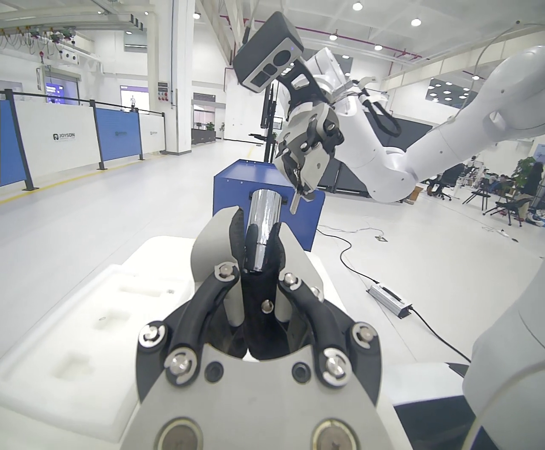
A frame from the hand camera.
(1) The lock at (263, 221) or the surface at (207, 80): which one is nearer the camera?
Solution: the lock at (263, 221)
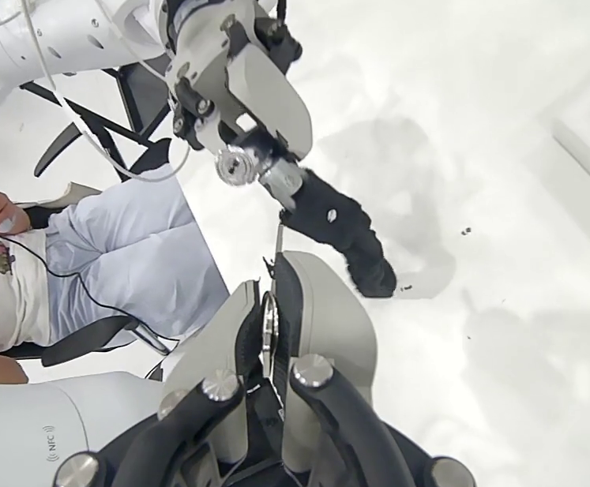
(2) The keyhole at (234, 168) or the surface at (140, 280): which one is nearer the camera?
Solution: the keyhole at (234, 168)
